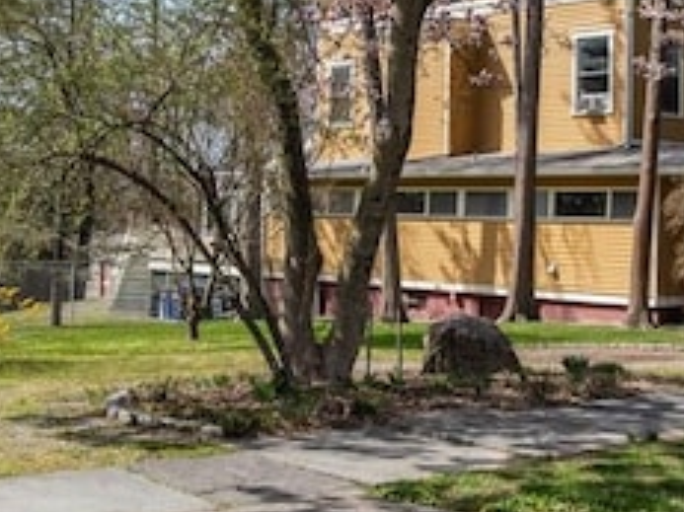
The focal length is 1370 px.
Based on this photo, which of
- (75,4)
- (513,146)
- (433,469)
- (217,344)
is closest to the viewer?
(433,469)

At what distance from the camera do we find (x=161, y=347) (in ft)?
57.9

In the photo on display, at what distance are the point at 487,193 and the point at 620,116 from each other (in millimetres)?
3124

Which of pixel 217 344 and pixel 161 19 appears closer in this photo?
pixel 161 19

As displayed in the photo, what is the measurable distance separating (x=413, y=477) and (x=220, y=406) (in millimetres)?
2584

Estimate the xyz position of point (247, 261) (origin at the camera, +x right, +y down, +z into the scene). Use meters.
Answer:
(-0.72, 0.04, 10.71)

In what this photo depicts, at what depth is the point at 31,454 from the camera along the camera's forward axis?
866 cm

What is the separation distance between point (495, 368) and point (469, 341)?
33 centimetres

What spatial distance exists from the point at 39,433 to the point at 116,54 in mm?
2586

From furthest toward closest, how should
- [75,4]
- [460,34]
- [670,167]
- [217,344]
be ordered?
[670,167], [217,344], [460,34], [75,4]

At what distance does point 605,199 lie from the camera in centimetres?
2525

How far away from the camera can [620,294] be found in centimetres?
2477

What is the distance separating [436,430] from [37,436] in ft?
8.86

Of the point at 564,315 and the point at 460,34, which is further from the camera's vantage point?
the point at 564,315

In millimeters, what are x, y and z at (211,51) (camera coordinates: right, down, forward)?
(-928, -1462, 9785)

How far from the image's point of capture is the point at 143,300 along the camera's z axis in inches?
1505

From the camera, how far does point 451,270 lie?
2816 centimetres

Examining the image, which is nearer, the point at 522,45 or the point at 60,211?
the point at 60,211

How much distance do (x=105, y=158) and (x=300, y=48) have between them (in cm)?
262

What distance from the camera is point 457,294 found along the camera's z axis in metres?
28.1

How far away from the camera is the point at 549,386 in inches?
467

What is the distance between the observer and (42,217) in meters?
10.4

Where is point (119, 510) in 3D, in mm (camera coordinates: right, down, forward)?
(-1107, 1270, 7145)
